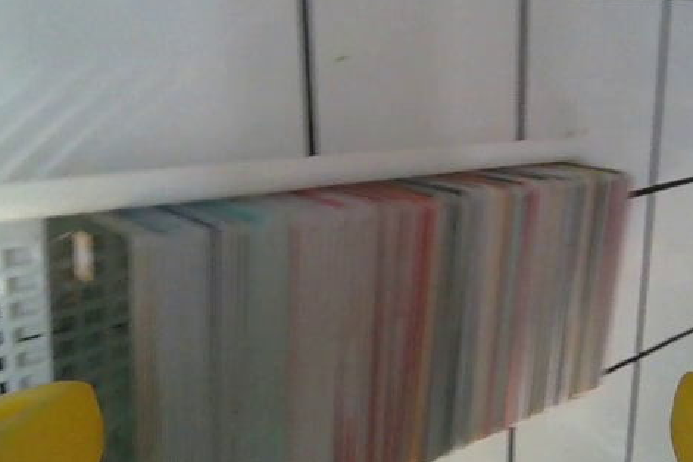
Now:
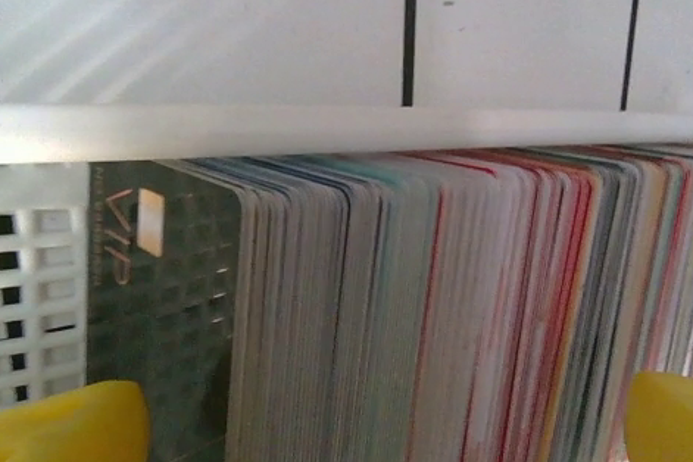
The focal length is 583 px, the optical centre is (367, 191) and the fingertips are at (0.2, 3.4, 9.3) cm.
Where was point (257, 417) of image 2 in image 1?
[156, 397]
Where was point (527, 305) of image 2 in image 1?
[384, 306]
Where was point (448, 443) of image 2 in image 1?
[323, 414]
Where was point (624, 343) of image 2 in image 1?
[486, 332]
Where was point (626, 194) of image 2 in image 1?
[469, 214]
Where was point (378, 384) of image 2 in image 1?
[257, 371]
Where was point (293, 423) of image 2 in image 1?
[186, 400]
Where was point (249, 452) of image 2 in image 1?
[151, 422]
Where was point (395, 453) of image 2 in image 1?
[277, 422]
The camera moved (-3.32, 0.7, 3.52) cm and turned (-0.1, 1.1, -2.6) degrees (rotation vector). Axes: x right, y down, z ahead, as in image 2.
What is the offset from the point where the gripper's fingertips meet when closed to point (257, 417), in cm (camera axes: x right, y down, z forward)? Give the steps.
Same point in image 1: (156, 397)
Lens distortion: small
Corrected for the turn = (156, 397) rotated by (0.1, -1.1, 2.6) degrees = (134, 387)
Parallax in x = 134 - 257 = -123 px
Pixels from centre = 134 - 367 = -233 px
Depth = (focal length × move right - pixels from centre × move ahead) / parallax = (583 × (-3.32) - (-233) × 3.52) / (-123) = (-1935.56 - (-820.16)) / (-123) = -1115.4 / (-123) = 9.1 cm
Right of the camera = (x - centre x) × depth / focal length = (257 - 367) × 9.1 / 583 = -1.7 cm
Down from the camera = (y - centre y) × depth / focal length = (417 - 191) × 9.1 / 583 = 3.5 cm
From the fingertips = (right, down, depth) - fingertips = (-1.7, 3.5, 9.1) - (0.2, 3.4, 9.3) = (-1.9, 0.1, -0.2) cm
If I closed now, would that point be between the fingertips? yes
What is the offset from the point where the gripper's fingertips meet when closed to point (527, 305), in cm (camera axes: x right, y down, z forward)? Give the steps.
Same point in image 1: (384, 306)
Lens distortion: small
Corrected for the turn = (384, 306) rotated by (0.1, -1.1, 2.6) degrees = (368, 305)
Parallax in x = 368 - 527 = -159 px
Pixels from centre = 368 - 367 = 1 px
Depth = (focal length × move right - pixels from centre × move ahead) / parallax = (583 × (-3.32) - 1 × 3.52) / (-159) = (-1935.56 - 3.52) / (-159) = -1939.08 / (-159) = 12.2 cm
Right of the camera = (x - centre x) × depth / focal length = (527 - 367) × 12.2 / 583 = 3.3 cm
Down from the camera = (y - centre y) × depth / focal length = (305 - 191) × 12.2 / 583 = 2.4 cm
From the fingertips = (right, down, depth) - fingertips = (3.3, 2.4, 12.2) - (0.2, 3.4, 9.3) = (3.1, -1.0, 2.9) cm
If I closed now, would that point be between the fingertips? no
